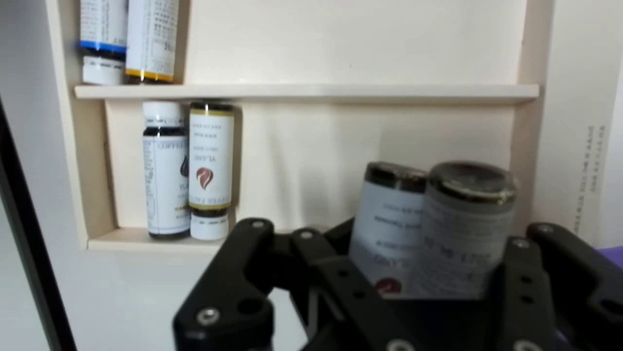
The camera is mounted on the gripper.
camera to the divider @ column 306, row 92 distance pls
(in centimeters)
19.0
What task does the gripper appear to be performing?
The gripper appears to be moving small bottles into or out of a compartmented holder.
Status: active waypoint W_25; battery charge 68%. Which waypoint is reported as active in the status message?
Waypoint W_25
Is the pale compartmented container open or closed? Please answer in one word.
Open
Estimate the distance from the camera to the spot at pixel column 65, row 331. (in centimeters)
24.5
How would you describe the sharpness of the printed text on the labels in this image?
Blurry and difficult to read
